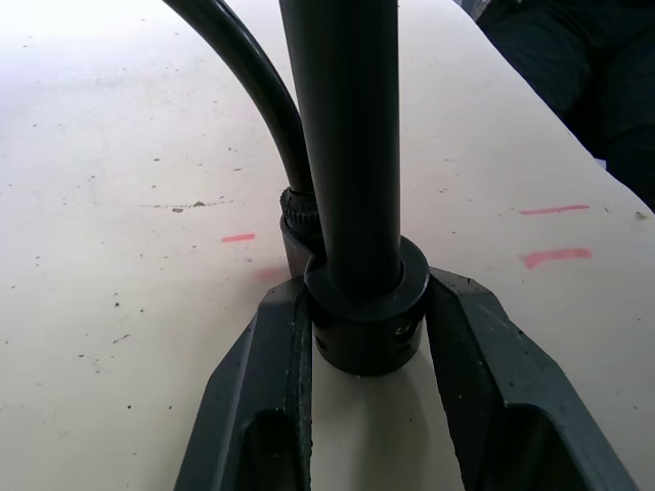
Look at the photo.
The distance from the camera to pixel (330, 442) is nine centimetres.
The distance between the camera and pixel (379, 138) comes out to six centimetres.
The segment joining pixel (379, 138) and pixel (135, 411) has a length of eight centimetres.
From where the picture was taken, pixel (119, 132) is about nineteen centimetres away.
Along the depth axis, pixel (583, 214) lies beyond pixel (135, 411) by four centimetres.
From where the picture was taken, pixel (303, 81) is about six centimetres away.
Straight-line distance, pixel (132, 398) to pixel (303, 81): nine centimetres.
